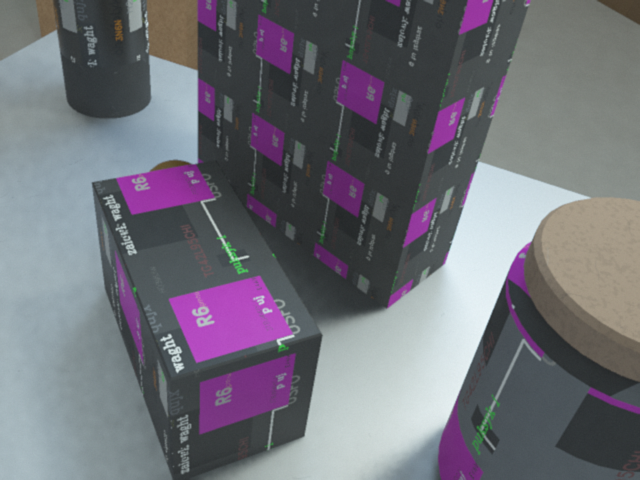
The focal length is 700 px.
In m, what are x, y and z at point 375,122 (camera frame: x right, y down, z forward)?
(0.026, -0.056, 0.333)

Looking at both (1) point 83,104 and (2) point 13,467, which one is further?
(1) point 83,104

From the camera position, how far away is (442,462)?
30.7cm

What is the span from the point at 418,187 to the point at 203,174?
104 millimetres

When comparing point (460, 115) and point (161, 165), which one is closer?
point (460, 115)

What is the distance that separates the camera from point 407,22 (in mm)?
296

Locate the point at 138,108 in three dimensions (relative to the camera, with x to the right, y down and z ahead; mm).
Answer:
(-130, -94, 504)

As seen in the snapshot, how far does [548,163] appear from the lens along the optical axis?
2.25 meters

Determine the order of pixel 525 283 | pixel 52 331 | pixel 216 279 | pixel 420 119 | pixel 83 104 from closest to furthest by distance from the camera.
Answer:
pixel 525 283
pixel 216 279
pixel 420 119
pixel 52 331
pixel 83 104

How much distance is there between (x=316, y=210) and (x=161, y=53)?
1998mm

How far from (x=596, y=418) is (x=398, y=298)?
0.18 meters

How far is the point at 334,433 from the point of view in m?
0.33

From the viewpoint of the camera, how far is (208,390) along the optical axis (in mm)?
264

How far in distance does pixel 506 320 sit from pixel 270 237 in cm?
20.4

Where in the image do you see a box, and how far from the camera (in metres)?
[205,317], 0.273 metres

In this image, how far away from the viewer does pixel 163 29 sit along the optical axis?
7.154ft

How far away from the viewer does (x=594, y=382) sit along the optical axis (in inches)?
8.48

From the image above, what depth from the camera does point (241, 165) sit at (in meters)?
0.42
